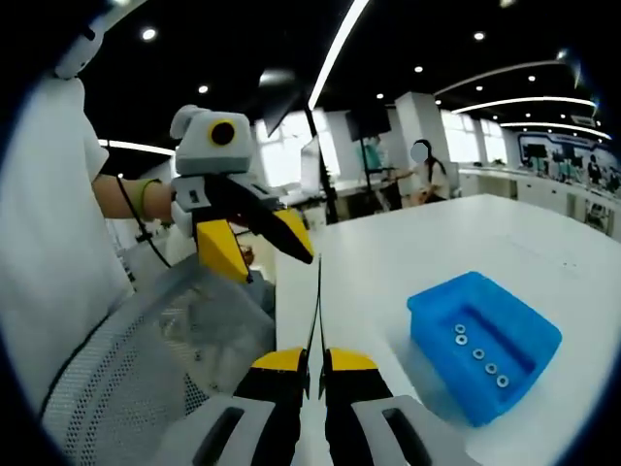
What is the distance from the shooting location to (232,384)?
174 mm

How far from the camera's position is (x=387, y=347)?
8.40 inches

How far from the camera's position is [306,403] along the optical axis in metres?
0.165

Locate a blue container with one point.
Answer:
(481, 344)

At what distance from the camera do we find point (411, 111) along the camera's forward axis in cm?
295.4

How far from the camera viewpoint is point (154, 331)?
148mm

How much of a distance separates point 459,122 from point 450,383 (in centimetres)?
619.6

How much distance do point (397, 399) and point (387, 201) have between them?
9.037ft

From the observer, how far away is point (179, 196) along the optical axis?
13.9cm

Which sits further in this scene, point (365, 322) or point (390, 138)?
point (390, 138)

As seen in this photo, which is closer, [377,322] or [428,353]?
[428,353]

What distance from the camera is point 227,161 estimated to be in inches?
6.74

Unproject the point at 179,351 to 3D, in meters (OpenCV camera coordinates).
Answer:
(-0.136, 0.104, 0.156)

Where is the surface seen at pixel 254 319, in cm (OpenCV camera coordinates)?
(-8.5, 10.4, 27.9)

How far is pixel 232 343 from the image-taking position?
221 millimetres

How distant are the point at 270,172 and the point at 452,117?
193.52 inches

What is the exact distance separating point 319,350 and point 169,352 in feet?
0.576

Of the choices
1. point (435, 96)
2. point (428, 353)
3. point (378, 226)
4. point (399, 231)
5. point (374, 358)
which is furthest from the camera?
point (435, 96)
